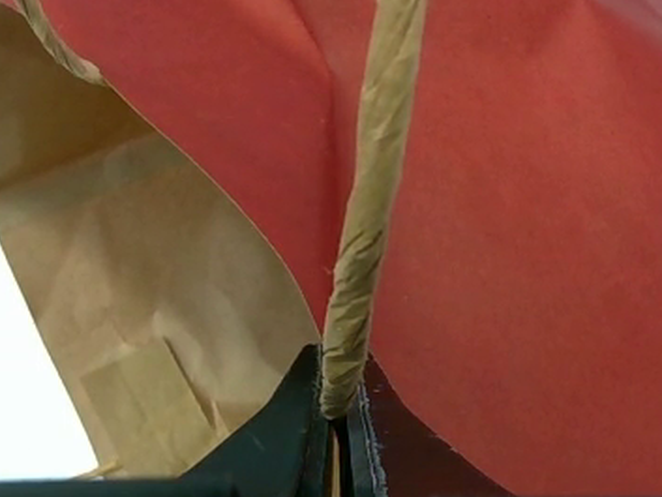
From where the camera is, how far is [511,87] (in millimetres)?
328

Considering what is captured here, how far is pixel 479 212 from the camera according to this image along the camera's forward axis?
0.30 meters

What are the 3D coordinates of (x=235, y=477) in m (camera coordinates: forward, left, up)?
(0.081, 0.010, -0.025)

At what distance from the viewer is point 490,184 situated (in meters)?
0.31

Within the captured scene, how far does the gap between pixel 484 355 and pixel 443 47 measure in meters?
0.14

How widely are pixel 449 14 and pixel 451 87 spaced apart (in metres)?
0.04

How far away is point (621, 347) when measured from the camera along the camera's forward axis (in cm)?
28.6

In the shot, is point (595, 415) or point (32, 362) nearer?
point (595, 415)

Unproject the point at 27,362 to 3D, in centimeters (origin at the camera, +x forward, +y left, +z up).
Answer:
(38.1, 15.6, -5.9)

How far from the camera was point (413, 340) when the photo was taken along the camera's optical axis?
277 millimetres

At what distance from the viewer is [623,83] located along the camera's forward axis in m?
0.33

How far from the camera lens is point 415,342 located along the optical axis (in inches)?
10.91

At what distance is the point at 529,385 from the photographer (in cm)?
27.5

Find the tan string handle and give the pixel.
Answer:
(383, 59)

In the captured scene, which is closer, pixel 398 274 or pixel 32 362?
pixel 398 274

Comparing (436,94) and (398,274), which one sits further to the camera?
(436,94)

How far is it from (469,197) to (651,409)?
0.11 meters
